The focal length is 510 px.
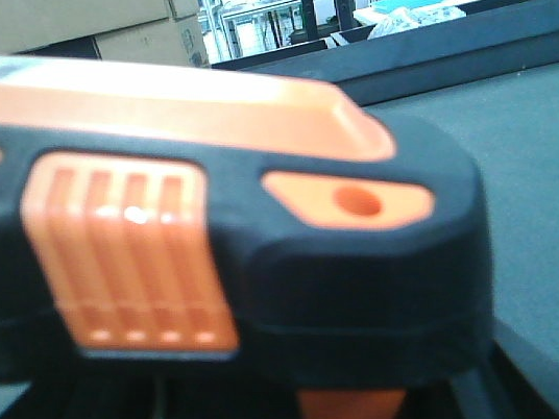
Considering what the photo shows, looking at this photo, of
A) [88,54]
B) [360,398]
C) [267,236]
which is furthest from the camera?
[88,54]

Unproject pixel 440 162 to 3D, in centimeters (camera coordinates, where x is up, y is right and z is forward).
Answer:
(0.6, 2.1, 6.8)

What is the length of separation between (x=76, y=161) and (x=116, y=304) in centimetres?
1.8

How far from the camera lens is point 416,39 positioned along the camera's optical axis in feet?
2.146

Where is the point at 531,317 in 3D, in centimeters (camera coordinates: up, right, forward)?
(-5.6, 13.0, 26.8)

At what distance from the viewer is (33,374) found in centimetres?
6.6

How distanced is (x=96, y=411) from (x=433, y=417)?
0.053 m

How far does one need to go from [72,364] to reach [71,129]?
0.029 m

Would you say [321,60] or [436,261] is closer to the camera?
[436,261]

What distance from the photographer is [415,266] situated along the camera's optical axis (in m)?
0.058

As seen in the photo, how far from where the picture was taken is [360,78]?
2.217ft

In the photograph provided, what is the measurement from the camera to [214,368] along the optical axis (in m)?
0.066

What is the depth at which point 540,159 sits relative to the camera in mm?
426

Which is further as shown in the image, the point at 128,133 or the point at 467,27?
the point at 467,27

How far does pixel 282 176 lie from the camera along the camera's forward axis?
0.209ft

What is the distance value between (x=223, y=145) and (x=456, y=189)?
3.0cm

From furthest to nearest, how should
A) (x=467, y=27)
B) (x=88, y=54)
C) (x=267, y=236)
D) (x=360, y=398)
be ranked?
(x=88, y=54) → (x=467, y=27) → (x=360, y=398) → (x=267, y=236)

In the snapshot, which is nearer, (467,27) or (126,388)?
(126,388)

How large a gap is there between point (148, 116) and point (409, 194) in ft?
0.116

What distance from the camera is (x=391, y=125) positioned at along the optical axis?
3.04 inches

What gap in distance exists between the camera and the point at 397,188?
0.063 metres

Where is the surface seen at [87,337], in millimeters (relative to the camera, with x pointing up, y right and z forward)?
(-16, -23, 64)

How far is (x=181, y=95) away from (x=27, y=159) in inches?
0.87
